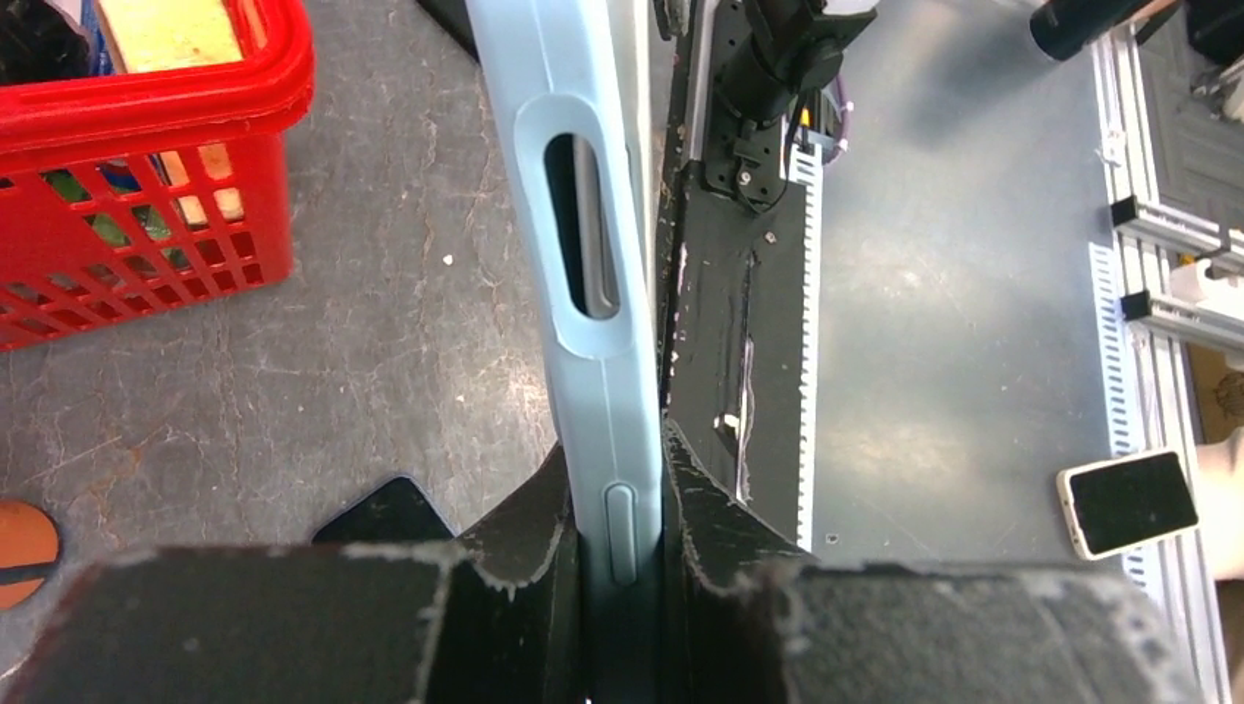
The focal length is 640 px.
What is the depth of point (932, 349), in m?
0.57
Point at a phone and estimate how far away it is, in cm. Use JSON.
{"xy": [1125, 495], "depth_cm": 58.8}
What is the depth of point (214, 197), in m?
0.26
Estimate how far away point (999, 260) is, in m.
0.62
